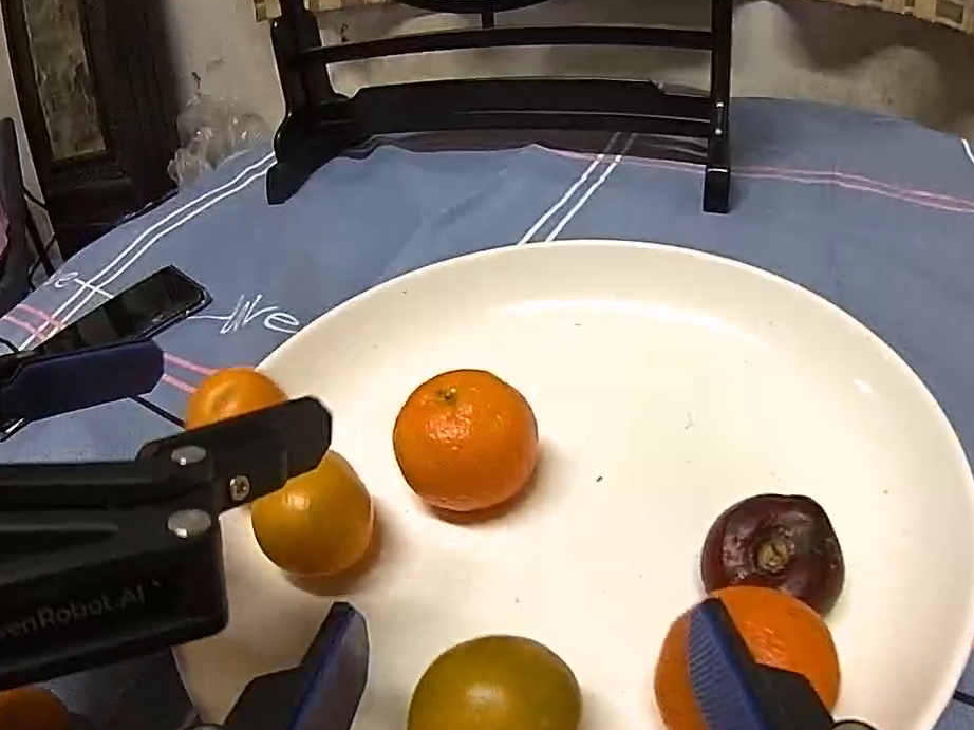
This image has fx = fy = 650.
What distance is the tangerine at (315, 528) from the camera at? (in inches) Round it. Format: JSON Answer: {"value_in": 7}
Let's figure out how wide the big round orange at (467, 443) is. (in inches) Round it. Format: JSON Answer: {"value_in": 2}
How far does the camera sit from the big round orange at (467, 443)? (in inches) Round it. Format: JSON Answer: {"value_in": 8}
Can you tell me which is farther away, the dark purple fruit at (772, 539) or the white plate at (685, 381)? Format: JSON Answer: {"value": "white plate"}
